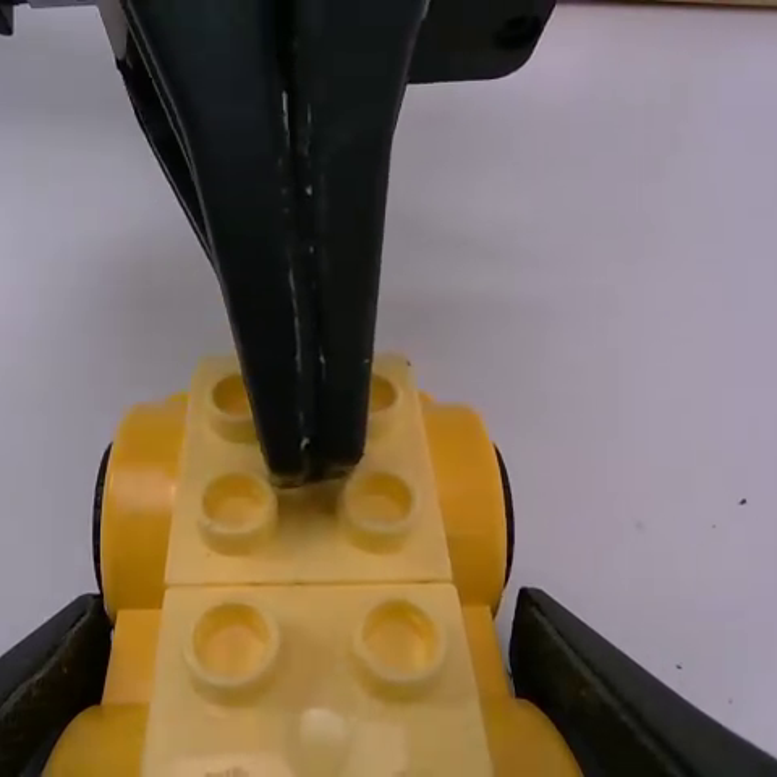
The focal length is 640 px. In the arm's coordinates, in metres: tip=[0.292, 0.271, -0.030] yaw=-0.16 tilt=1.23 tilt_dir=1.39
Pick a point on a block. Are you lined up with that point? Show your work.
Block: at (305, 680)
Spot straight below the gripper: (314, 628)
Offset right in the image ≈ -0.001 m
Offset up in the image ≈ -0.016 m
Image right, in the arm's axes = (cos(yaw), sin(yaw)) = (cos(-0.16), sin(-0.16)) = (0.987, -0.159)
Image up, in the arm's axes = (-sin(yaw), cos(yaw)) = (0.159, 0.987)
Move = offset right × image right + offset up × image up = -0.001 × (0.987, -0.159) + (-0.016) × (0.159, 0.987) = (-0.004, -0.016) m
Target = tip + move = (0.292, 0.271) + (-0.004, -0.016) = (0.288, 0.255) m
Length of the move = √((-0.004)² + (-0.016)²) = 0.016 m
Lined up (within 0.02 m)? 0.016 < 0.02, so yes
